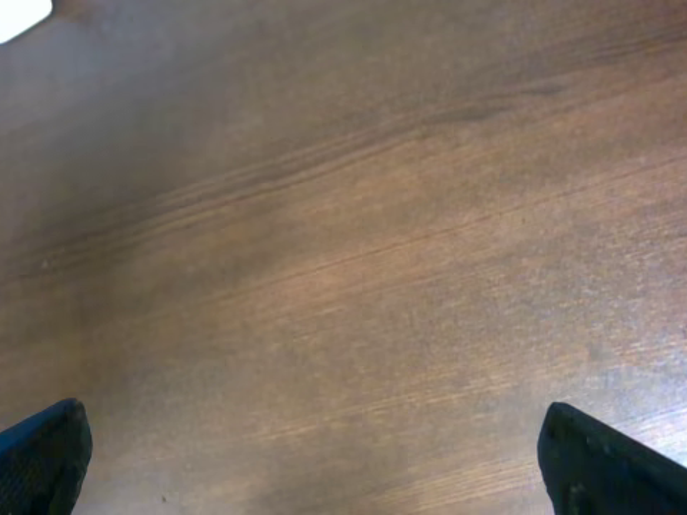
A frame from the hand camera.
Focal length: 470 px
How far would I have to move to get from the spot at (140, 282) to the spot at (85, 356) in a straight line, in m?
Approximately 0.075m.
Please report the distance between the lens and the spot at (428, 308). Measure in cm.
Approximately 32.2cm.
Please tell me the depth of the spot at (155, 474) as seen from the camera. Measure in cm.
Approximately 32.9cm.
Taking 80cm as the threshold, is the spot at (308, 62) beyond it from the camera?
No.
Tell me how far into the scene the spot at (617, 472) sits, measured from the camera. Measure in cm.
Approximately 7.5cm.
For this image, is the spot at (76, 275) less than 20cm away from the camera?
No.
